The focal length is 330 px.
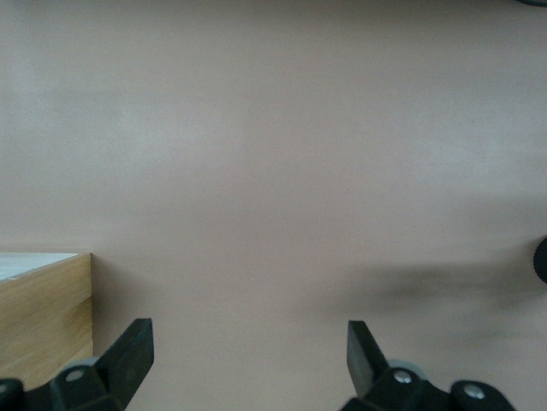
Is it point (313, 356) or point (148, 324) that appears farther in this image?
point (313, 356)

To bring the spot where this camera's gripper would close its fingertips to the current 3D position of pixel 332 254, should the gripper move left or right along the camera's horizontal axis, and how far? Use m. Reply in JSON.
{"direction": "right", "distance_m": 0.106}

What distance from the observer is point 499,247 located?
556 millimetres

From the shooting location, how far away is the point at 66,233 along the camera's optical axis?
0.558 meters

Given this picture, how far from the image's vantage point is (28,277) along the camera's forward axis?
0.421 metres

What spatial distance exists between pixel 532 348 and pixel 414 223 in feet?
0.993

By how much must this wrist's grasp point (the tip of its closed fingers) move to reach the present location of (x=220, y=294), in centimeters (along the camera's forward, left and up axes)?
(40.0, 8.4, -8.9)

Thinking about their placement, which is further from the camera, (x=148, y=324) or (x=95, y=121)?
(x=95, y=121)

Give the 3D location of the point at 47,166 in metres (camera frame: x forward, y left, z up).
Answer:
(0.551, 0.384, 0.068)

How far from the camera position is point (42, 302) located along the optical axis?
444mm

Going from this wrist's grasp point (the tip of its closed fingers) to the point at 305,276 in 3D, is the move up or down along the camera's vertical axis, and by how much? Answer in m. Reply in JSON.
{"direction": "down", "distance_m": 0.057}

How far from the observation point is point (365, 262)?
558 mm

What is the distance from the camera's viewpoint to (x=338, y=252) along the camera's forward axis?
55.7 cm

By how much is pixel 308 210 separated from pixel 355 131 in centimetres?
15.0

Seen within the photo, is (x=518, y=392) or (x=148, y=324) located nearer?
(x=148, y=324)

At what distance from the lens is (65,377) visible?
5.81 inches

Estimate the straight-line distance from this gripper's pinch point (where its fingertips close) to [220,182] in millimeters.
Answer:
408

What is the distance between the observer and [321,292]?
1.845 feet

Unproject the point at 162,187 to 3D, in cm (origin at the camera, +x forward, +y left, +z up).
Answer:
(55.2, 18.8, 3.2)

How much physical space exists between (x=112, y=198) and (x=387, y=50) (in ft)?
1.696

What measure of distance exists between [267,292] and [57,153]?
422 mm

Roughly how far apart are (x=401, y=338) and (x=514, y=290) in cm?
21.0

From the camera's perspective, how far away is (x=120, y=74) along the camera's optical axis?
1.772 ft

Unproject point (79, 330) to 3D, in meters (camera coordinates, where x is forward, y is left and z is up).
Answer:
(0.528, 0.316, -0.200)

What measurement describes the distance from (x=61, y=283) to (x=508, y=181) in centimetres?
72.5
